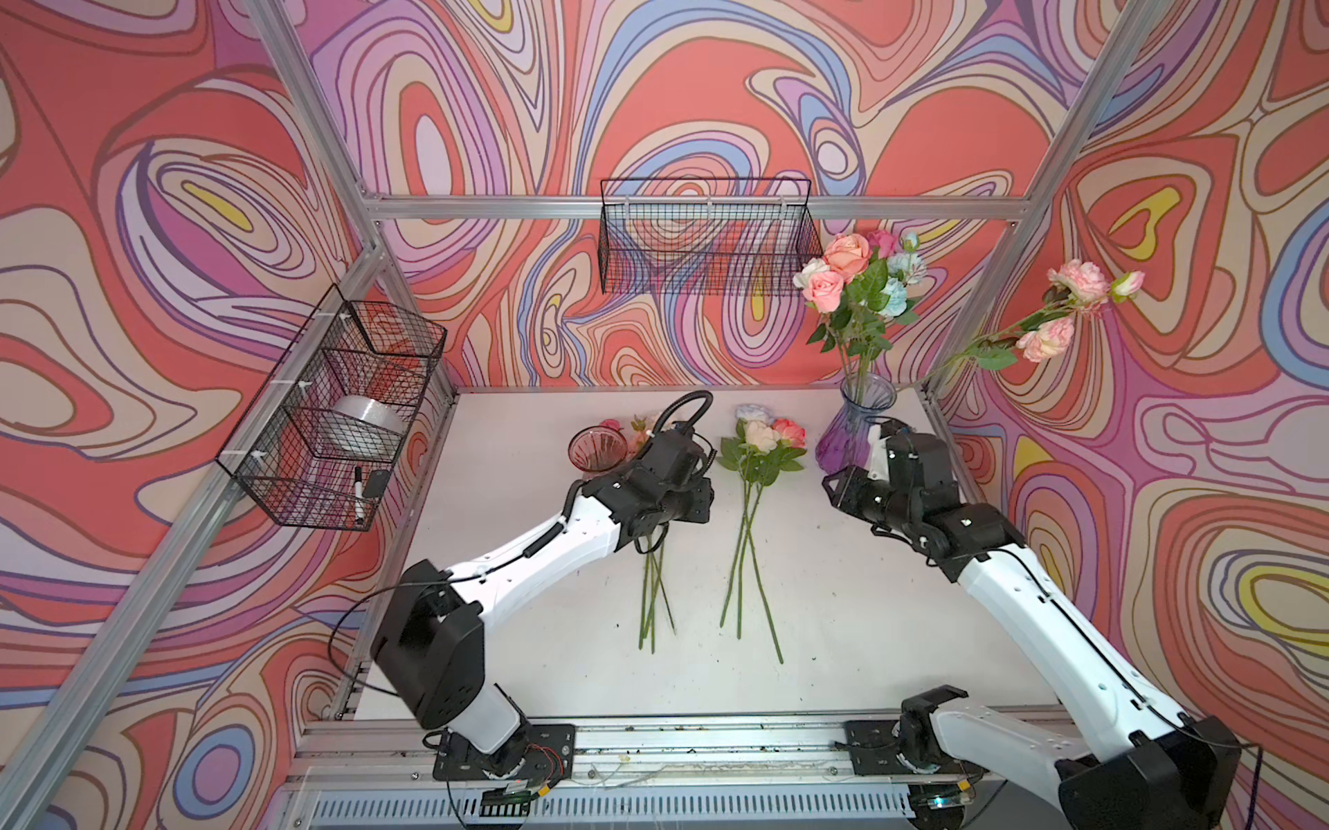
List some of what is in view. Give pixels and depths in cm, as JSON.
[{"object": "hot pink rose stem", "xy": [884, 243], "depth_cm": 88.1}, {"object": "salmon pink rose stem", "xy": [847, 254], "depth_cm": 77.9}, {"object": "aluminium base rail", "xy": [784, 771], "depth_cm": 73.8}, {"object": "silver tape roll", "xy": [358, 413], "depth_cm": 74.9}]
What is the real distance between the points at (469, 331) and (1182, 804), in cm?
125.4
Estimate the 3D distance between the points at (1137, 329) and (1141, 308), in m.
0.030
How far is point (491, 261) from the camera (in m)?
1.019
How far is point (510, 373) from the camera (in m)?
1.236
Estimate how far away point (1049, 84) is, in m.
0.804
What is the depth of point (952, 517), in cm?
54.4
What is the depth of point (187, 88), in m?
0.594
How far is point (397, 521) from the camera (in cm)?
104.2
